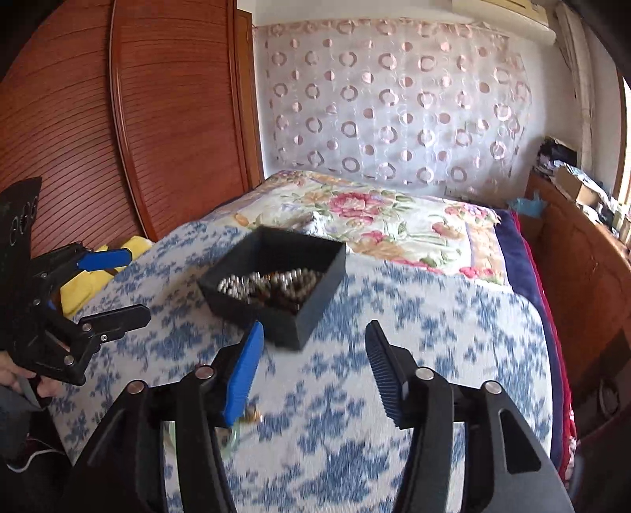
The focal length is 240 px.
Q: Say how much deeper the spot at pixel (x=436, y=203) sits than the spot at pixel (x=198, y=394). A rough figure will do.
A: By about 110 cm.
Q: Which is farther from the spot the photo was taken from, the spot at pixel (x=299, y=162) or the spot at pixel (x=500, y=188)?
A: The spot at pixel (x=299, y=162) is further.
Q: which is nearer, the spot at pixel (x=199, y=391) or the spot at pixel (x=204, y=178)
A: That would be the spot at pixel (x=199, y=391).
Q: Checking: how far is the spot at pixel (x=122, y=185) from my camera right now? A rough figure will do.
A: I'd say 69 cm.
